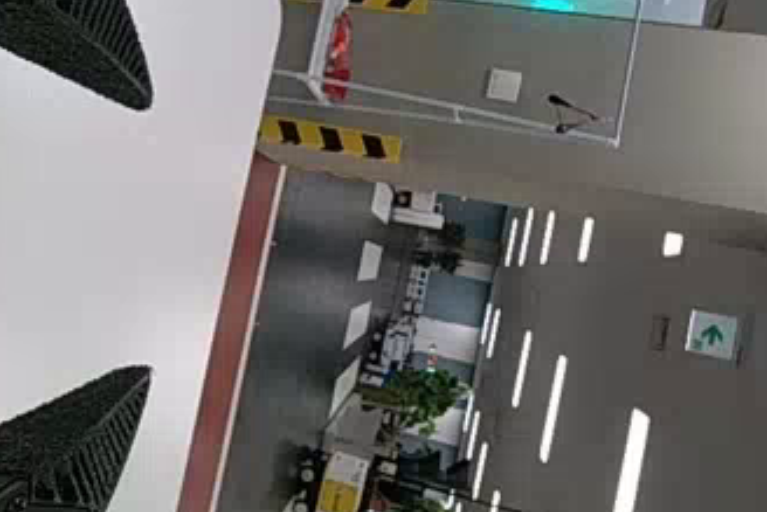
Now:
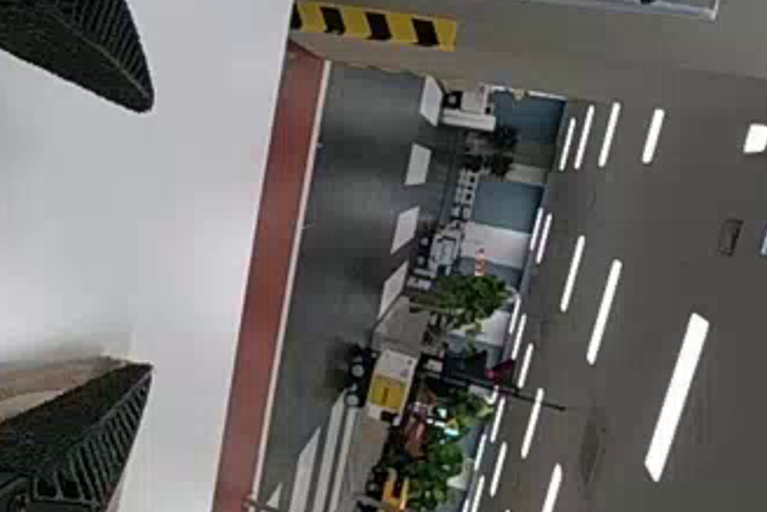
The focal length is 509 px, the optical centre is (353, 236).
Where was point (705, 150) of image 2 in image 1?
[631, 252]
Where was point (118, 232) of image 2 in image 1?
[98, 352]
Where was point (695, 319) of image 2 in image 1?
[637, 414]
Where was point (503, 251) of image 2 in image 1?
[455, 345]
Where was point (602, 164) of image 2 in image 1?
[543, 262]
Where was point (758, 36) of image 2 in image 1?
[656, 161]
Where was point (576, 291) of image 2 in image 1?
[526, 386]
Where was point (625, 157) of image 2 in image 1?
[563, 257]
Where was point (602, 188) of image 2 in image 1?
[544, 285]
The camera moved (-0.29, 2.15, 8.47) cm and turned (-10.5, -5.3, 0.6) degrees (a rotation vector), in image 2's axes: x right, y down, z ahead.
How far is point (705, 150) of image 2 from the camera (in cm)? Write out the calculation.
In image 1: (631, 252)
Lens distortion: small
Without the rotation = (631, 252) rotated by (10.5, 5.3, -0.6) degrees = (699, 153)
Disparity in x = 699 − 705 = -6 px, too small to triangulate
Depth ≈ 420.5 cm
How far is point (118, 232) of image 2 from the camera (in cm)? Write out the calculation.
In image 1: (98, 352)
Lens distortion: small
Without the rotation = (98, 352) rotated by (10.5, 5.3, -0.6) degrees = (160, 256)
Disparity in x = 160 − 118 = 42 px
Pixels from centre = 160 − 353 = -193 px
Depth = (focal length × move right − pixels from centre × move ahead) / disparity = (509 × (-0.29) − (-193) × 8.47) / 42 = (-147.61 − (-1634.71)) / 42 = 1487.1 / 42 = 35.4 cm
